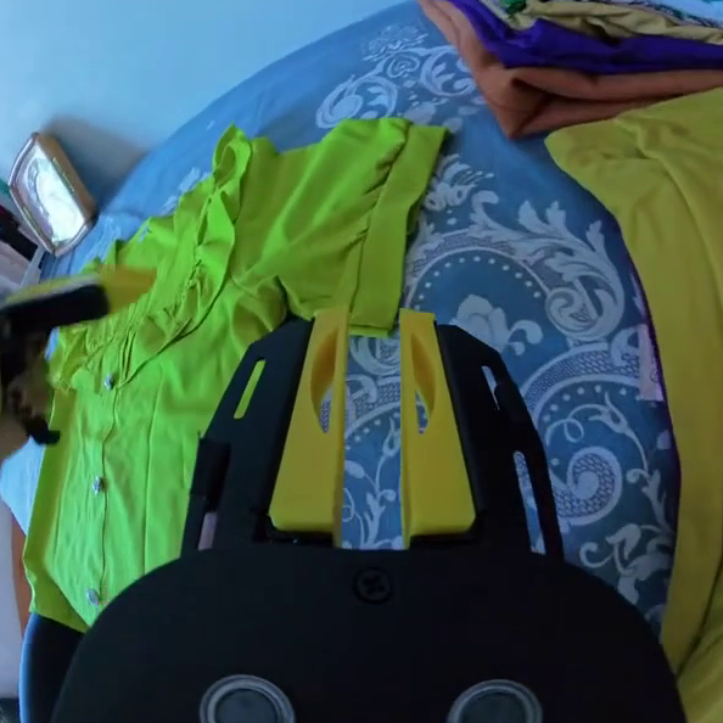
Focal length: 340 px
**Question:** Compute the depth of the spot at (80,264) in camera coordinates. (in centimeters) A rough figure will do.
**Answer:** About 107 cm

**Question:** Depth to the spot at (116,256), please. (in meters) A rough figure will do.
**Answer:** About 0.78 m

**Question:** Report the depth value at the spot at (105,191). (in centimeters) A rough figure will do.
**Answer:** About 119 cm

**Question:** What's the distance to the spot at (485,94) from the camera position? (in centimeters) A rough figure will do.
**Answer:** About 29 cm

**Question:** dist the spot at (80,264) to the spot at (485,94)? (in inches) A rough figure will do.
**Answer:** About 59 in

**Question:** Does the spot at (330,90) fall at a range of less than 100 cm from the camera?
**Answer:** Yep

